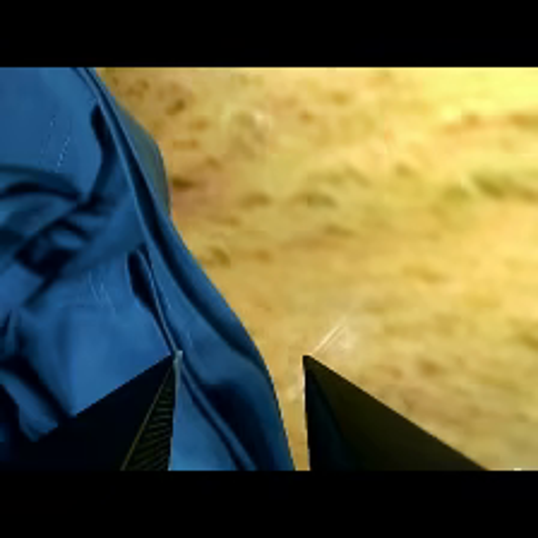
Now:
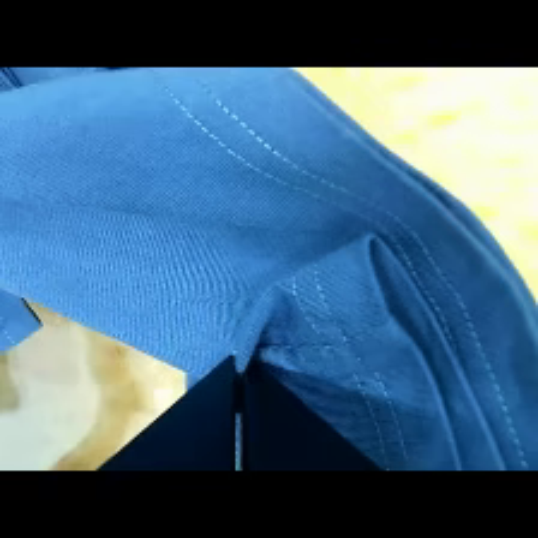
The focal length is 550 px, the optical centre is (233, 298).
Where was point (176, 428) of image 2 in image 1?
on the gripper
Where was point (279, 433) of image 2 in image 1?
on the gripper
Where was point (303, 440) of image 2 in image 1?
on the gripper
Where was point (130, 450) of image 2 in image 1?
on the gripper
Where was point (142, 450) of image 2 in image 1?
on the gripper
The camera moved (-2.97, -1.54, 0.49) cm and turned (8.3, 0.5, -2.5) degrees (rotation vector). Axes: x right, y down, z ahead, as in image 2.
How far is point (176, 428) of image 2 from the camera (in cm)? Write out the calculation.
Match in image 1: it moves with the camera, so can't triangulate
Depth ≈ 13.9 cm
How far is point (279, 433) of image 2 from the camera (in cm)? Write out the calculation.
Match in image 1: it moves with the camera, so can't triangulate
Depth ≈ 14.0 cm
